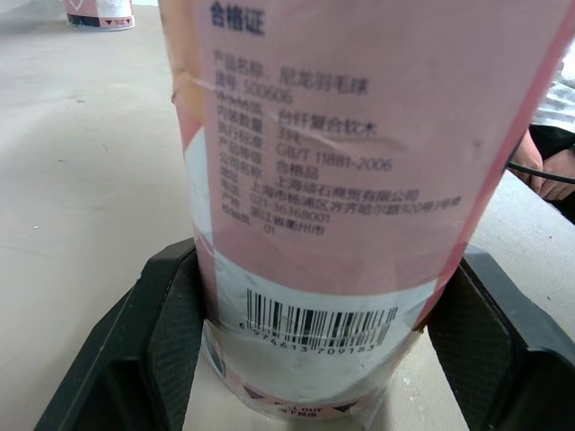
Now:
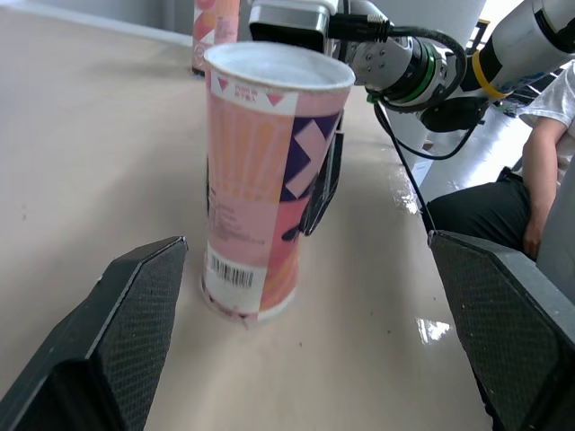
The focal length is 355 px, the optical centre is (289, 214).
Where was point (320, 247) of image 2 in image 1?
hidden
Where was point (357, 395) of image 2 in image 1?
out of view
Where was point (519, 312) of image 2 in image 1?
on the gripper
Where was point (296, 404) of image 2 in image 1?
out of view
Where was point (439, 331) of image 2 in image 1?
out of view
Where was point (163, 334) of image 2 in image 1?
on the gripper
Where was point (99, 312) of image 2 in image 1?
on the gripper
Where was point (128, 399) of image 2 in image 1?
on the gripper
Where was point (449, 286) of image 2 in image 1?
on the gripper
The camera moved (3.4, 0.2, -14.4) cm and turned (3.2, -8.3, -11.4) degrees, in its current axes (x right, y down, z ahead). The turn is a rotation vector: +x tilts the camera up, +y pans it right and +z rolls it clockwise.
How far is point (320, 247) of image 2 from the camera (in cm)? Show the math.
Same point in image 1: hidden, so can't triangulate
Depth ≈ 28.2 cm
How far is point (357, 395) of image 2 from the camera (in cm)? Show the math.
Same point in image 1: out of view, so can't triangulate
Depth ≈ 18.8 cm
